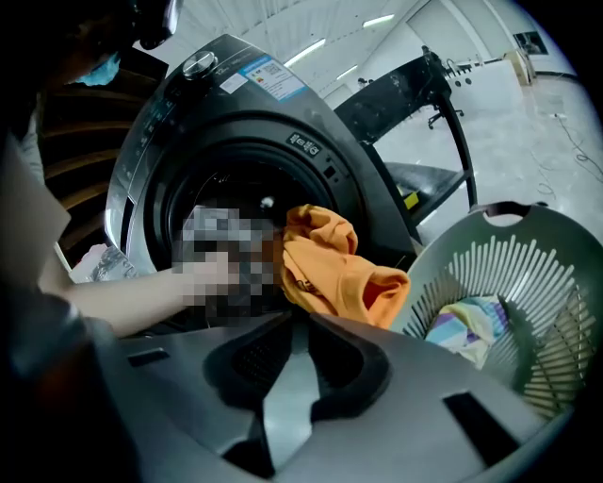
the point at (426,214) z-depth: 19.1 inches
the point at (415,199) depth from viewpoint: 20.6 inches
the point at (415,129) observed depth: 59.3 inches
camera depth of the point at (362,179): 9.9 inches
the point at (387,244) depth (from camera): 12.9 inches
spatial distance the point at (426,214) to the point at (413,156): 79.2 inches
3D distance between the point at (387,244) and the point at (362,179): 7.0 inches
